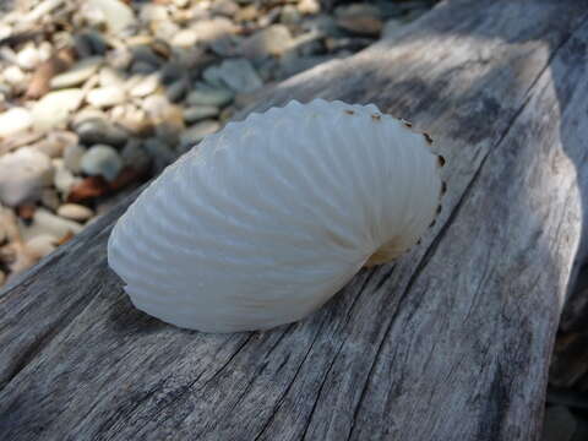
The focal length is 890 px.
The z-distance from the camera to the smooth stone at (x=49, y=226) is 55.6 centimetres.
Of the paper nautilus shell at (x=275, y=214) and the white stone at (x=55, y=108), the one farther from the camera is the white stone.
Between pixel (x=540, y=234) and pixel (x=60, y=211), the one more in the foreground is pixel (x=540, y=234).
